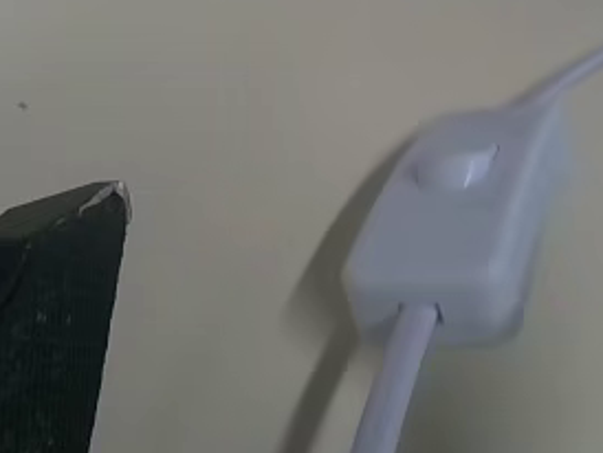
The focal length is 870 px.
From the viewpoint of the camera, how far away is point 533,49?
210 mm

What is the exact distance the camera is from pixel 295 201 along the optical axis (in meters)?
0.15

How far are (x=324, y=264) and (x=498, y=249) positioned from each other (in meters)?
0.03

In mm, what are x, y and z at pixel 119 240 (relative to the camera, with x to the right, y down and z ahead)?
(-21, 1, 101)

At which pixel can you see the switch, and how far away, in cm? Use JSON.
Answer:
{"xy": [454, 216], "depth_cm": 13.4}

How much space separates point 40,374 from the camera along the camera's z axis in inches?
3.09

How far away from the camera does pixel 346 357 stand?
14.1 centimetres

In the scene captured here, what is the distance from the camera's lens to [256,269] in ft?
0.47

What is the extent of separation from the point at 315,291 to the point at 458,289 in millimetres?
31

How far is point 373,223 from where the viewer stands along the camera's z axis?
136 mm

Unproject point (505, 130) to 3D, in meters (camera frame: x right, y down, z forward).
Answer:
(0.036, -0.017, 0.150)

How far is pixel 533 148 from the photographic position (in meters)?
0.14

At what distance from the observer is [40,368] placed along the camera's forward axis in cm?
7.9

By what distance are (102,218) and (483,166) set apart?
0.07 m
